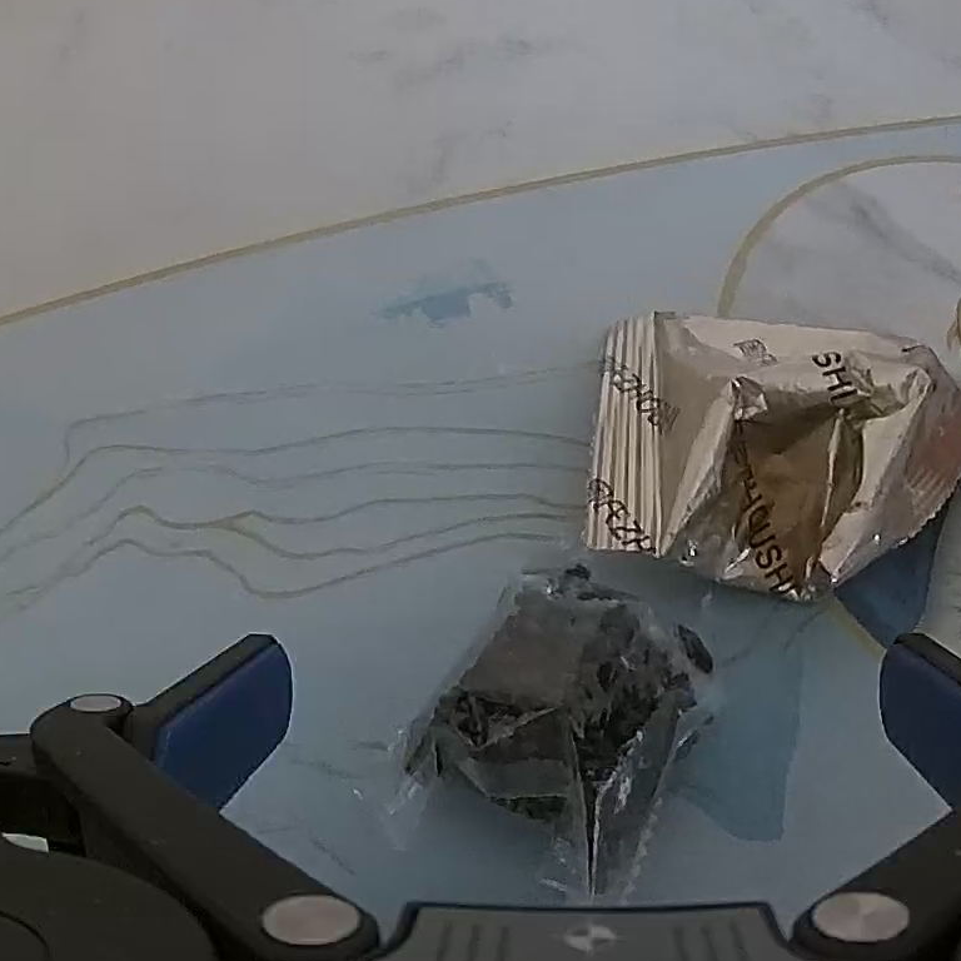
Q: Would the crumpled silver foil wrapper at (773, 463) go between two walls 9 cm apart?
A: Yes
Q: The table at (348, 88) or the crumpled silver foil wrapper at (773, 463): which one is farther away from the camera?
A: The table, it's more distant.
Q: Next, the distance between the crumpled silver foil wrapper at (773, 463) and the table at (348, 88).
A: Looks like 22.5 cm.
